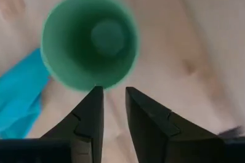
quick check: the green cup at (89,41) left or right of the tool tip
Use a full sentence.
Relative to the end effector, the green cup at (89,41) falls on the left.

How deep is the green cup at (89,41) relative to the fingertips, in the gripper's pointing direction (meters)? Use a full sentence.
The remaining forward travel before the fingers are even with the green cup at (89,41) is 0.188 m.

